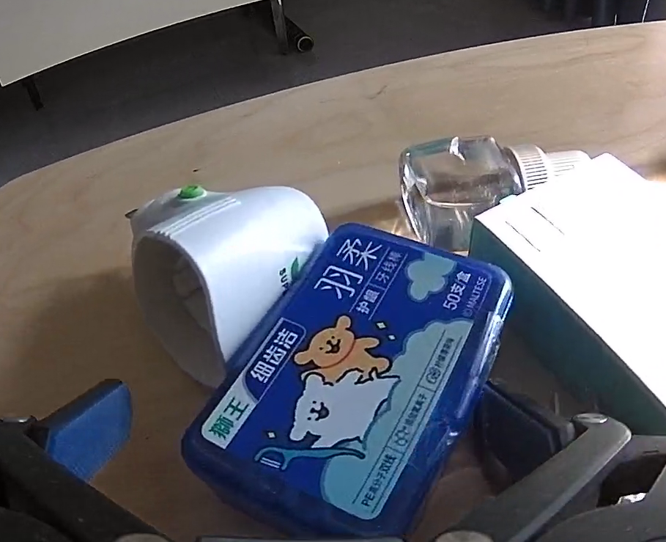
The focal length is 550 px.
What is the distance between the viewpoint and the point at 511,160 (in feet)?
0.62

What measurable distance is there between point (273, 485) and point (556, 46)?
0.32 m

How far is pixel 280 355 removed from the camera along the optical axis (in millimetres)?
137

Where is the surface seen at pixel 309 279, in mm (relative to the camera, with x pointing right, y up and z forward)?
(-7, -2, 152)

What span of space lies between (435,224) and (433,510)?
9.5 centimetres

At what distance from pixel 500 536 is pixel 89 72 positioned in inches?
55.73

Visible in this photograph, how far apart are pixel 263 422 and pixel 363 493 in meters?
0.03

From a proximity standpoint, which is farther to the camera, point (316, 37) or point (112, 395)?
point (316, 37)

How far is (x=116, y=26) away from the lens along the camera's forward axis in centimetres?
88.0

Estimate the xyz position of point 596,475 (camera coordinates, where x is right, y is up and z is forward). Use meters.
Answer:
(0.041, -0.032, 0.074)

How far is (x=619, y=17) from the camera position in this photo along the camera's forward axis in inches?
41.88

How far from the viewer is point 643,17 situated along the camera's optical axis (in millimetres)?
1072

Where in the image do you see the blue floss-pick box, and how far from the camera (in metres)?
(354, 383), 0.130 metres

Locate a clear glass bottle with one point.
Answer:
(448, 193)

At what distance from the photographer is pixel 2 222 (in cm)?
24.2

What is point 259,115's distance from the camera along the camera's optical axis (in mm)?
279

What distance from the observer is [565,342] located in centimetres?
14.6

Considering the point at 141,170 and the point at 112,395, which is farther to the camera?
the point at 141,170

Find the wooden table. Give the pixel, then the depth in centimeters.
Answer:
(73, 286), 20.6 centimeters

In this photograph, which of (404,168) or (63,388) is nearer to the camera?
(63,388)
